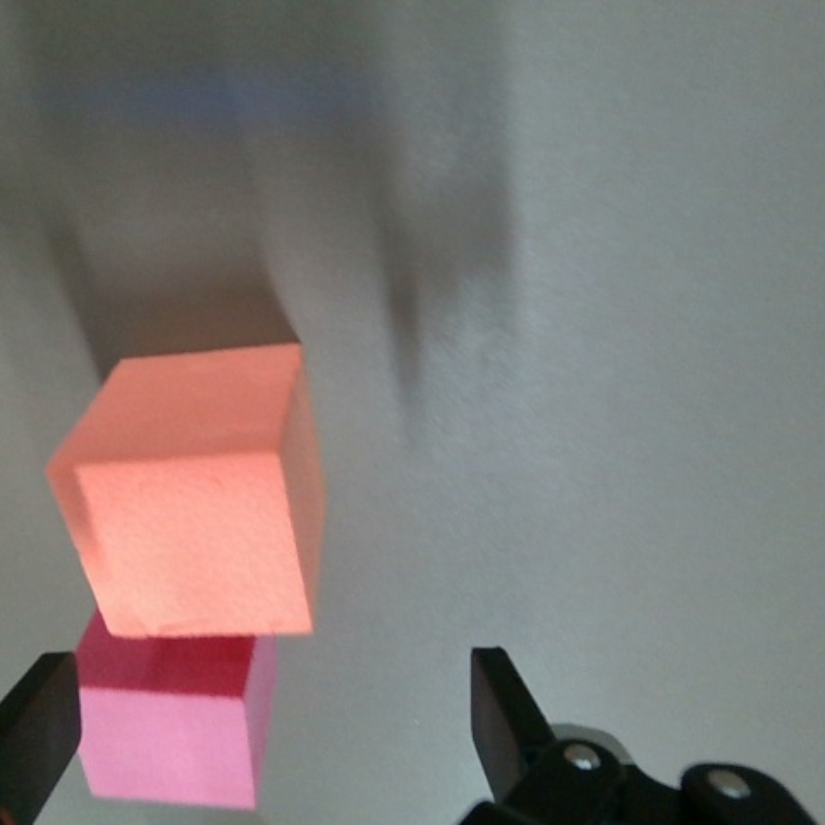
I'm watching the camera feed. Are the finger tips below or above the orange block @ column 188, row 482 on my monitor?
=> Below.
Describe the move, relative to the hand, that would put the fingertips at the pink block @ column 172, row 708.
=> 3cm left, 4cm down and 4cm forward.
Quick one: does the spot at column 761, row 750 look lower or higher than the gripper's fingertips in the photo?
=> Lower.
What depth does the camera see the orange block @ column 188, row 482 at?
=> 16cm.
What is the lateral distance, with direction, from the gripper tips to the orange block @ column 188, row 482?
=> 2cm left.
